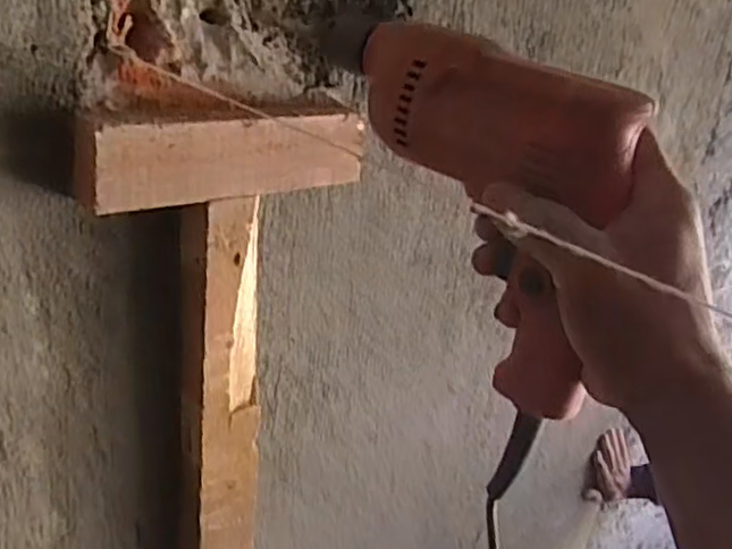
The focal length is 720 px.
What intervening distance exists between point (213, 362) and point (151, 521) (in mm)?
178

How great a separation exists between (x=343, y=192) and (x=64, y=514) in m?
0.349

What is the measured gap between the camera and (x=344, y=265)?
682 millimetres

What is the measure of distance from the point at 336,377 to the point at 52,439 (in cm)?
28.1

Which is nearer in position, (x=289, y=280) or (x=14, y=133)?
(x=14, y=133)

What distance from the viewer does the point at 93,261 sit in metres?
0.505

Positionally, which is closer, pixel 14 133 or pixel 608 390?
pixel 608 390

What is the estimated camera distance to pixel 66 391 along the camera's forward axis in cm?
52.9

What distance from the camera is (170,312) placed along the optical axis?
1.842ft

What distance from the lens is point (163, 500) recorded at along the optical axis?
0.633 meters

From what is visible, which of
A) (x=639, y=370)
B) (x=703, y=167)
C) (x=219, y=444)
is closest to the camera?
(x=639, y=370)

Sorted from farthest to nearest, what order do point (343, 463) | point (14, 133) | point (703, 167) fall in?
point (703, 167)
point (343, 463)
point (14, 133)

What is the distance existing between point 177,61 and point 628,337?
1.141ft

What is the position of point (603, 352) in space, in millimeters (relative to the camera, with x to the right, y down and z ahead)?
(108, 35, 330)

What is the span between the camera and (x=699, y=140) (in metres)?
1.118

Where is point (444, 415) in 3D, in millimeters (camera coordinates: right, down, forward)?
(97, 175, 897)

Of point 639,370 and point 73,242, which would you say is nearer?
point 639,370

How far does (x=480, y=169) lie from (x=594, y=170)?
55 millimetres

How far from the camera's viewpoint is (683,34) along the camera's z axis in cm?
95.8

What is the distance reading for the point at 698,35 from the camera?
0.990 meters

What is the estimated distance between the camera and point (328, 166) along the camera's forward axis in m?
0.568

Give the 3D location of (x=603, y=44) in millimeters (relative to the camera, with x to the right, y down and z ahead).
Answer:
(276, -268, 845)
